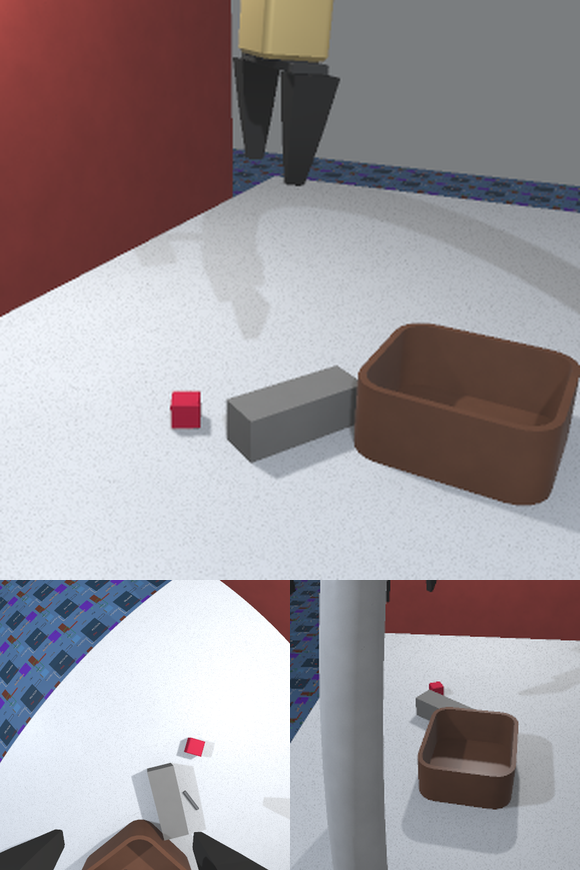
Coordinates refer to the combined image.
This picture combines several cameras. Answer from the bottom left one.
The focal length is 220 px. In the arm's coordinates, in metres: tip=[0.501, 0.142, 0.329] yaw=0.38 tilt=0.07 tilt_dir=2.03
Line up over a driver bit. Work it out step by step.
Driver bit: pixel (191, 800)
Going straight down, the gripper lands at: (139, 775)
Gap right in the picture ≈ 0.089 m
Gap up in the picture ≈ -0.044 m
Picture right, in the arm's axes = (cos(yaw), sin(yaw)) = (cos(0.38), sin(0.38)) = (0.929, 0.371)
Picture up, in the arm's axes = (-sin(yaw), cos(yaw)) = (-0.371, 0.929)
Move = gap right × picture right + gap up × picture up = 0.089 × (0.929, 0.371) + (-0.044) × (-0.371, 0.929) = (0.099, -0.008) m
New position = tip + move = (0.501, 0.142) + (0.099, -0.008) = (0.600, 0.134) m
Distance to move = √(0.099² + (-0.008)²) = 0.099 m
Lined up already (within 0.02 m)? 0.099 ≥ 0.02, so no
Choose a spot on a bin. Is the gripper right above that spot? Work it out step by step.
Bin: pixel (144, 867)
Going straight down, the gripper lands at: (139, 775)
Gap right in the picture ≈ 0.009 m
Gap up in the picture ≈ -0.178 m
Picture right, in the arm's axes = (cos(yaw), sin(yaw)) = (cos(0.38), sin(0.38)) = (0.929, 0.371)
Picture up, in the arm's axes = (-sin(yaw), cos(yaw)) = (-0.371, 0.929)
Move = gap right × picture right + gap up × picture up = 0.009 × (0.929, 0.371) + (-0.178) × (-0.371, 0.929) = (0.074, -0.162) m
New position = tip + move = (0.501, 0.142) + (0.074, -0.162) = (0.575, -0.020) m
Distance to move = √(0.074² + (-0.162)²) = 0.178 m
Lined up (within 0.02 m)? 0.178 ≥ 0.02, so no
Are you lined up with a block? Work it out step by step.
Block: pixel (167, 801)
Going straight down, the gripper lands at: (139, 775)
Gap right in the picture ≈ 0.045 m
Gap up in the picture ≈ -0.034 m
Picture right, in the arm's axes = (cos(yaw), sin(yaw)) = (cos(0.38), sin(0.38)) = (0.929, 0.371)
Picture up, in the arm's axes = (-sin(yaw), cos(yaw)) = (-0.371, 0.929)
Move = gap right × picture right + gap up × picture up = 0.045 × (0.929, 0.371) + (-0.034) × (-0.371, 0.929) = (0.054, -0.015) m
New position = tip + move = (0.501, 0.142) + (0.054, -0.015) = (0.555, 0.127) m
Distance to move = √(0.054² + (-0.015)²) = 0.056 m
Lined up (within 0.02 m)? 0.056 ≥ 0.02, so no
